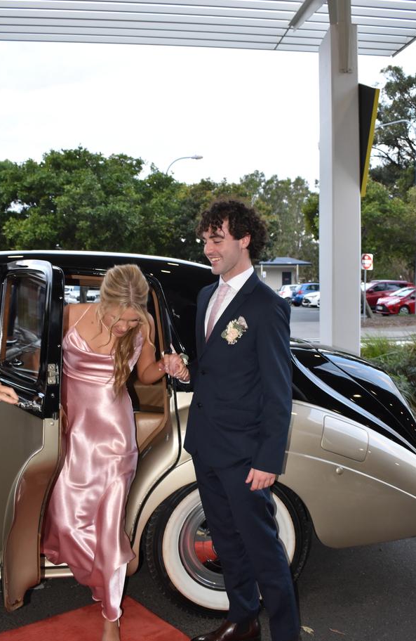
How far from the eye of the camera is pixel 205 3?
29.0 ft

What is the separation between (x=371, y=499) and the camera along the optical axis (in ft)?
10.6

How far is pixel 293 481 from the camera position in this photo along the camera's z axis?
3138mm

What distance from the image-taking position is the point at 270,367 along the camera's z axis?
2.58 metres

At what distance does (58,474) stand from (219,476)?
0.73 m

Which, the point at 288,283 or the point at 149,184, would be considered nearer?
the point at 149,184

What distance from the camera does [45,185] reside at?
27738 mm

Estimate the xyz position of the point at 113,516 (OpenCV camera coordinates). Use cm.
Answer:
(-43, 91, 294)

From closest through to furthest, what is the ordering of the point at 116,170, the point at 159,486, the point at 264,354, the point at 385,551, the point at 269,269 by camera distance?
the point at 264,354
the point at 159,486
the point at 385,551
the point at 116,170
the point at 269,269

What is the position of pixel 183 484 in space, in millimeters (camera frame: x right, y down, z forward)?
(-119, 794, 3087)

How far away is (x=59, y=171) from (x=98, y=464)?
26.9 metres

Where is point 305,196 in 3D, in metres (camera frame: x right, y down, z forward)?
(10.50, -13.34, 68.54)

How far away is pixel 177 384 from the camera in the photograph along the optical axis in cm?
322

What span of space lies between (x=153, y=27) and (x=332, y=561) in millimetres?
8330

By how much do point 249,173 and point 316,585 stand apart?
213 feet

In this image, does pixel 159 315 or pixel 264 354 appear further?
pixel 159 315

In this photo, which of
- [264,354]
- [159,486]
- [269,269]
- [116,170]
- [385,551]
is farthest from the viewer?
[269,269]

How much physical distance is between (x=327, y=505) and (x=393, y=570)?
41.7 inches

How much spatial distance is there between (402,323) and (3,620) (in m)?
24.7

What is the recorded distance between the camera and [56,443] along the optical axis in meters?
2.73

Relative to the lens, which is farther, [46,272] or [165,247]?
[165,247]

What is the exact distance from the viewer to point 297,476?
3148 mm

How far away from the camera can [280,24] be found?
31.1ft
